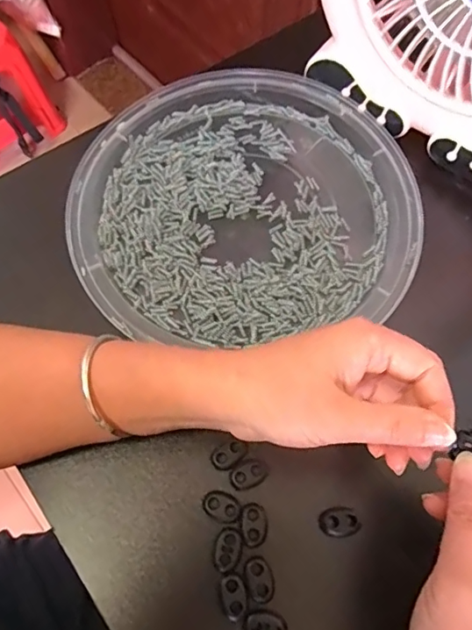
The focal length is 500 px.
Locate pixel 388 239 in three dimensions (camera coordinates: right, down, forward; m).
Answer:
(0.109, -0.053, 0.358)

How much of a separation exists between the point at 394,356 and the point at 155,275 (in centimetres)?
16.9

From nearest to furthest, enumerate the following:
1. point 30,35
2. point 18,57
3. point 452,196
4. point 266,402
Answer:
point 266,402 < point 452,196 < point 18,57 < point 30,35

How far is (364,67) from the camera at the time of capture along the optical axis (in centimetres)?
38.0

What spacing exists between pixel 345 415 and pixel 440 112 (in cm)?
26.8

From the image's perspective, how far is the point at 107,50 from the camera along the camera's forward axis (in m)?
1.549

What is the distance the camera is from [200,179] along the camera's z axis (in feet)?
1.203

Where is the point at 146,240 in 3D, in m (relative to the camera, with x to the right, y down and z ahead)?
(-0.062, -0.051, 0.349)

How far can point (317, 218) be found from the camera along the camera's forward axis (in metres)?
0.362

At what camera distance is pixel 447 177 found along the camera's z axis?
396 mm

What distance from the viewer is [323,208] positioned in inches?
14.42

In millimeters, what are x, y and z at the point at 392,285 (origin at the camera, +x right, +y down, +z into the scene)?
(105, -20, 336)

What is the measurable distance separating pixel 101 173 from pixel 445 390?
0.274m

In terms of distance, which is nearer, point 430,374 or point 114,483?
point 430,374

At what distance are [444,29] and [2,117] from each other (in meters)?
1.303

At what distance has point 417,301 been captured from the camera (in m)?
0.432

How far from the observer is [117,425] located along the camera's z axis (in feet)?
0.837

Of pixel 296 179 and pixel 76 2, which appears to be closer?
pixel 296 179

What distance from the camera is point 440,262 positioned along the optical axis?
0.419 meters

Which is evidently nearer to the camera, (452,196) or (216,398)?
(216,398)

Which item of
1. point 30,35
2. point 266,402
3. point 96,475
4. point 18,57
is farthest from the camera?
point 30,35

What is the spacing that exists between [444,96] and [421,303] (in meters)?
0.163

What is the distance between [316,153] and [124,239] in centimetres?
22.4
